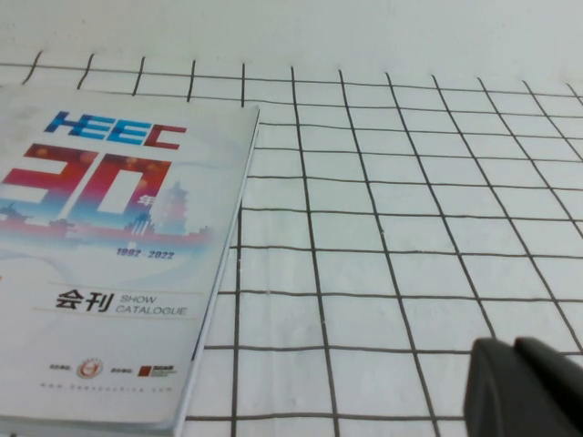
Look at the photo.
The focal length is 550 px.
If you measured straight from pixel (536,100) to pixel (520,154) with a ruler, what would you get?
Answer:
The distance is about 11.4 centimeters.
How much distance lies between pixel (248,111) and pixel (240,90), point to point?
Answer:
Approximately 4.7 centimeters.
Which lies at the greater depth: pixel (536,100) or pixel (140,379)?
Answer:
Pixel (536,100) is more distant.
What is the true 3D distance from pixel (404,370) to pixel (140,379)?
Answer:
I'd say 13.4 centimeters.
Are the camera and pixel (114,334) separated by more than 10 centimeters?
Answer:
yes
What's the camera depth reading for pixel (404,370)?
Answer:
Close to 29.3 centimeters.
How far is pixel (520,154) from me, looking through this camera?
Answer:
Close to 47.9 centimeters.
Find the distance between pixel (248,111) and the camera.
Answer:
47.9 centimeters.
